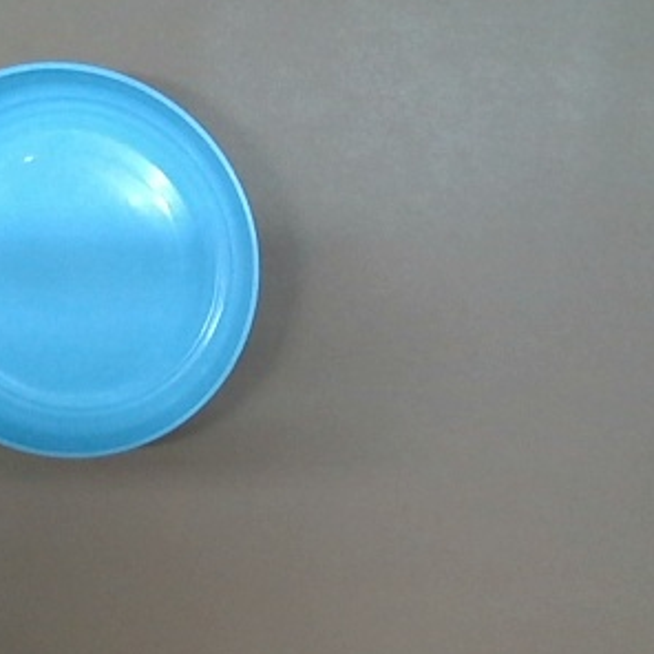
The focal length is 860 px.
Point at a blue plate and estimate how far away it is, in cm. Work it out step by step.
Pixel: (65, 241)
Edge pixels: (64, 65), (64, 454)
Span in the image = 454 - 65 = 389 px
Physical span ≈ 19.5 cm
Distance = focal length × physical span / span in the image = 860 × 19.5 / 389 = 43.1 cm
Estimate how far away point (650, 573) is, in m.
0.49
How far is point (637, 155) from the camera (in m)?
0.43
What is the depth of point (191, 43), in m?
0.42
